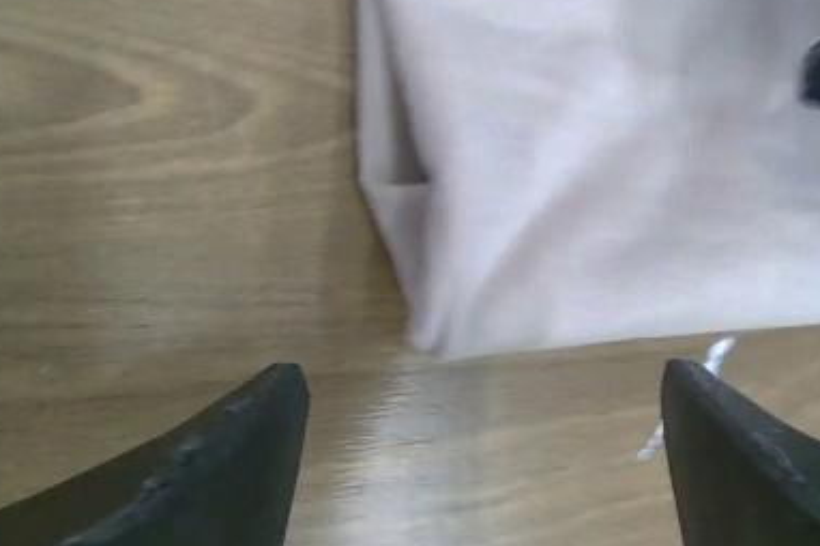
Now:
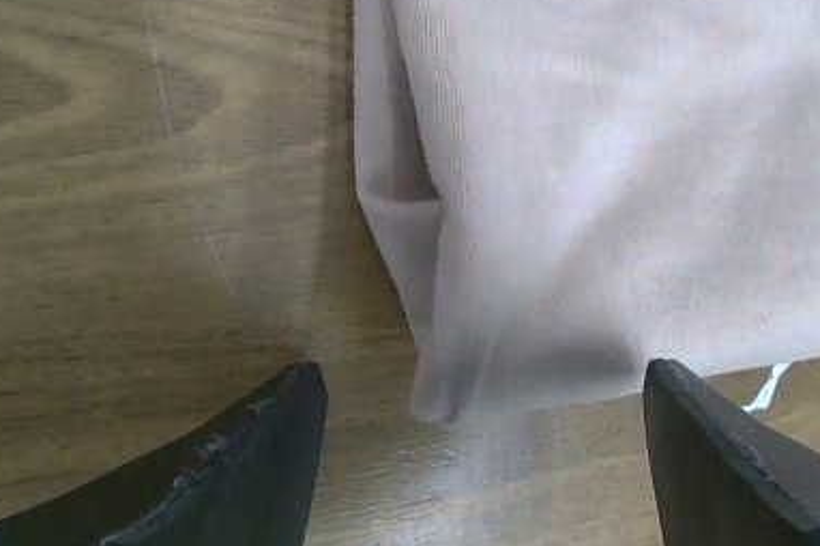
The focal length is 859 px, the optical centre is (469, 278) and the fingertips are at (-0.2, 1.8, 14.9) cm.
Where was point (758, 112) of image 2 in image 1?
[682, 126]
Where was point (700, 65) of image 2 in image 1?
[634, 88]
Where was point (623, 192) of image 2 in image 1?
[574, 182]
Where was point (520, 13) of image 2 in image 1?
[489, 45]
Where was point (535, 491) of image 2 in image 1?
[512, 441]
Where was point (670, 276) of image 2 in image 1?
[614, 247]
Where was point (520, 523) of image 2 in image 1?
[499, 467]
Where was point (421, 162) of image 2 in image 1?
[413, 156]
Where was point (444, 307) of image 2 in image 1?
[431, 271]
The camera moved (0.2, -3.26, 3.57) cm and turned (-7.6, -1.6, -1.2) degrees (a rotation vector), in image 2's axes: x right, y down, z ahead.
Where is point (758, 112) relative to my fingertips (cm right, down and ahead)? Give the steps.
Match in image 1: (682, 126)
Lens distortion: small
With the camera's turn undone = (682, 126) rotated by (7.6, 1.6, 1.2) degrees = (720, 8)
Parallax in y = 8 − 112 = -104 px
Pixels from centre = 8 − 278 = -270 px
Depth = (focal length × move down − pixels from centre × move ahead) ÷ parallax = (859 × (-3.26) − (-270) × 3.57) ÷ (-104) = (-2800.34 − (-963.9)) ÷ (-104) = -1836.44 ÷ (-104) = 17.7 cm
Right of the camera = (x − centre x) × depth ÷ focal length = (758 − 469) × 17.7 ÷ 859 = 6.0 cm
Down from the camera = (y − centre y) × depth ÷ focal length = (112 − 278) × 17.7 ÷ 859 = -3.4 cm
Offset = (right, down, depth) − fingertips = (6.0, -3.4, 17.7) − (-0.2, 1.8, 14.9) = (6.2, -5.2, 2.8) cm
Would the fingertips close on that exact spot? no
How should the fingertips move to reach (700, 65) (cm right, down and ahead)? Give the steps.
Match in image 1: (634, 88)
Lens distortion: small
With the camera's turn undone = (634, 88) rotated by (7.6, 1.6, 1.2) degrees = (671, -33)
Parallax in y = -33 − 65 = -98 px
Pixels from centre = -33 − 278 = -311 px
Depth = (focal length × move down − pixels from centre × move ahead) ÷ parallax = (859 × (-3.26) − (-311) × 3.57) ÷ (-98) = (-2800.34 − (-1110.27)) ÷ (-98) = -1690.07 ÷ (-98) = 17.2 cm
Right of the camera = (x − centre x) × depth ÷ focal length = (700 − 469) × 17.2 ÷ 859 = 4.6 cm
Down from the camera = (y − centre y) × depth ÷ focal length = (65 − 278) × 17.2 ÷ 859 = -4.3 cm
Offset = (right, down, depth) − fingertips = (4.6, -4.3, 17.2) − (-0.2, 1.8, 14.9) = (4.8, -6.1, 2.3) cm
Would the fingertips close on that exact spot? no
